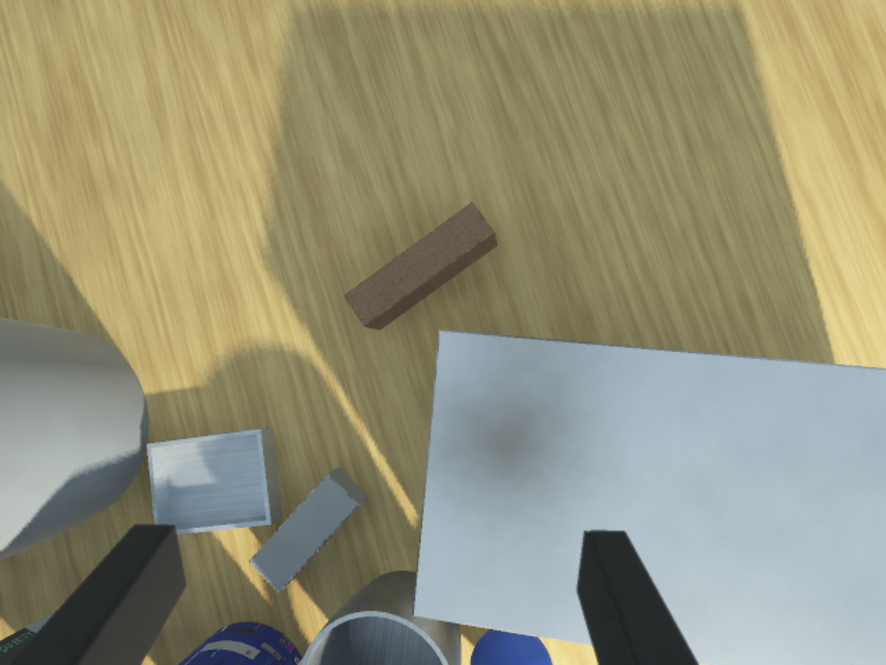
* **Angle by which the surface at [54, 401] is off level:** 88 deg
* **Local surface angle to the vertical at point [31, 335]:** 3 deg
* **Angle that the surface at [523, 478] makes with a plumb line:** 90 deg
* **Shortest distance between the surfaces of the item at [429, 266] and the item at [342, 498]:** 8.3 centimetres
